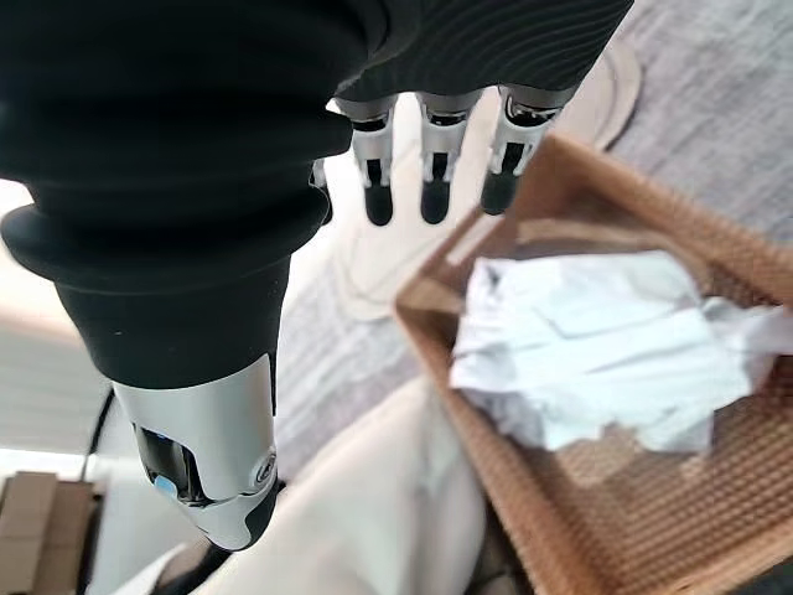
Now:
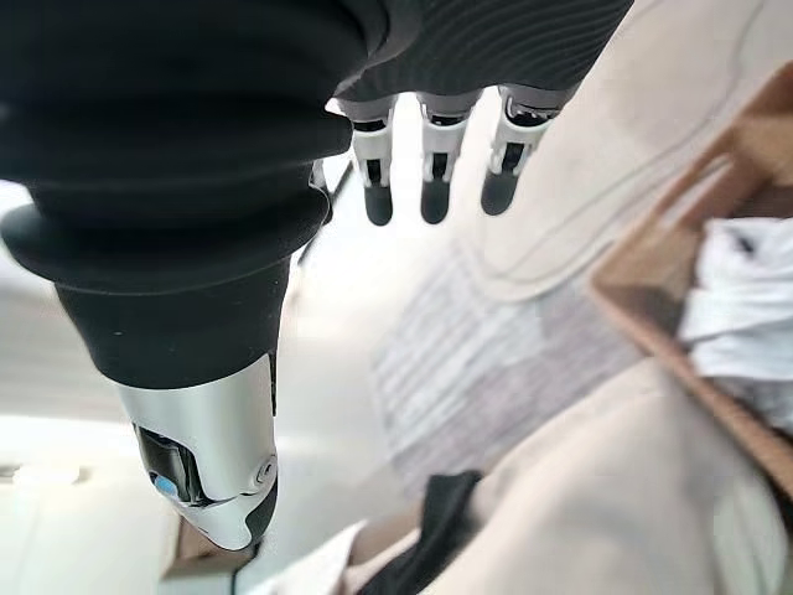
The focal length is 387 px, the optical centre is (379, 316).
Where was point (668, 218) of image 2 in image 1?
[455, 255]
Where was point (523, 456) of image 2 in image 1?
[316, 460]
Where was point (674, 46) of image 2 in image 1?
hidden
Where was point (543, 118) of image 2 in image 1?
on the gripper
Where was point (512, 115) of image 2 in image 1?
on the gripper
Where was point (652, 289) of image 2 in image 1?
[447, 315]
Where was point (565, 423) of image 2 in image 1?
[353, 428]
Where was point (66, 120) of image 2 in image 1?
on the gripper
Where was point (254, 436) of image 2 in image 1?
on the gripper
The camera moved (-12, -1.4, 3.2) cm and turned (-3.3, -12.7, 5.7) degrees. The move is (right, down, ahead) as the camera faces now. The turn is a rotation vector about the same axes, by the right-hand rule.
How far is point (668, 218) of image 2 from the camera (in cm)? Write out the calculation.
Same point in image 1: (455, 255)
Lens distortion: small
With the camera's turn undone = (455, 255) rotated by (3.3, 12.7, -5.7) degrees = (543, 214)
Disparity in x = 543 - 668 = -125 px
Pixels from centre = 543 - 379 = 164 px
Depth = (focal length * move right - pixels from centre * move ahead) / disparity = (387 * (-12) - 164 * 3.2) / (-125) = (-4644 - 524.8) / (-125) = -5168.8 / (-125) = 41.4 cm
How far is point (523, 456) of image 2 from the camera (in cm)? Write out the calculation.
Same point in image 1: (316, 460)
Lens distortion: small
With the camera's turn undone = (316, 460) rotated by (3.3, 12.7, -5.7) degrees = (416, 435)
Disparity in x = 416 - 523 = -107 px
Pixels from centre = 416 - 379 = 37 px
Depth = (focal length * move right - pixels from centre * move ahead) / disparity = (387 * (-12) - 37 * 3.2) / (-107) = (-4644 - 118.4) / (-107) = -4762.4 / (-107) = 44.5 cm
